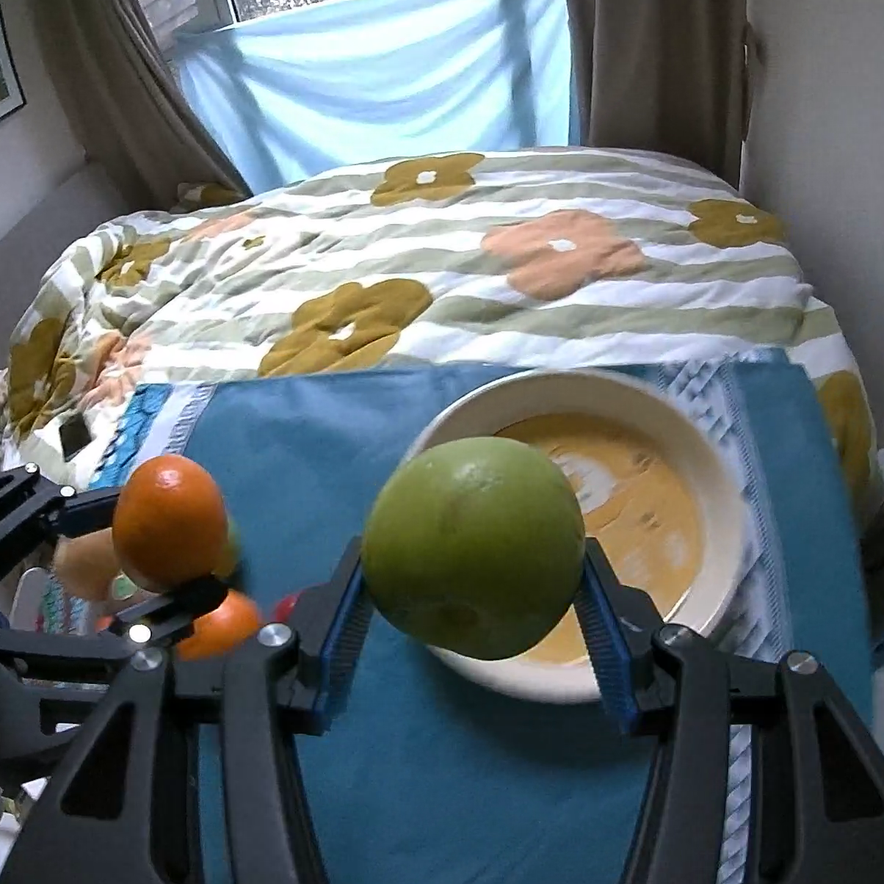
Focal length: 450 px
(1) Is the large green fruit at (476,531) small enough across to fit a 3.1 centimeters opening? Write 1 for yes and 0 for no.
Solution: 0
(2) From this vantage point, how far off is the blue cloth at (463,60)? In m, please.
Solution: ~1.037 meters
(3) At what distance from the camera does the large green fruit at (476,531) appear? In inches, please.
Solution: ~3.4 inches
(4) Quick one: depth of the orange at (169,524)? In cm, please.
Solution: ~13.5 centimeters
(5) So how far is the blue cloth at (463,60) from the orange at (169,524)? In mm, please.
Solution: ~1496 millimeters
